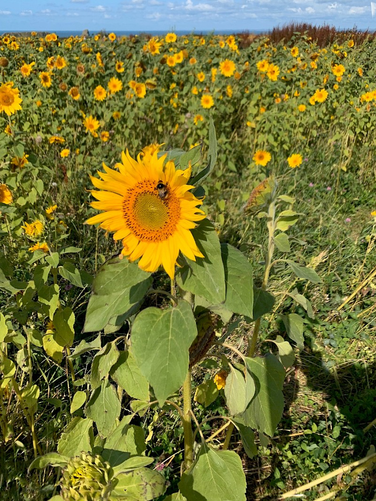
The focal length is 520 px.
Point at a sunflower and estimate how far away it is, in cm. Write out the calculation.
Position in the image: (148, 210)
Opposite edges: (117, 163), (194, 260)
Apparent size = √((194 − 117)² + (260 − 163)²) = 124 px
Physical size ≈ 15.7 cm
Depth = focal length × physical size ÷ apparent size = 520 × 15.7 ÷ 124 = 65.8 cm
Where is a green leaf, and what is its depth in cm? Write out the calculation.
Position in the image: (164, 346)
Opposite edges: (159, 404), (168, 308)
Apparent size = √((168 − 159)² + (404 − 308)²) = 96 px
Physical size ≈ 11.7 cm
Depth = focal length × physical size ÷ apparent size = 520 × 11.7 ÷ 96 = 63.4 cm
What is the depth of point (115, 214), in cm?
66.5
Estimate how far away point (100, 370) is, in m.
0.80
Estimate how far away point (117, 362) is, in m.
0.80
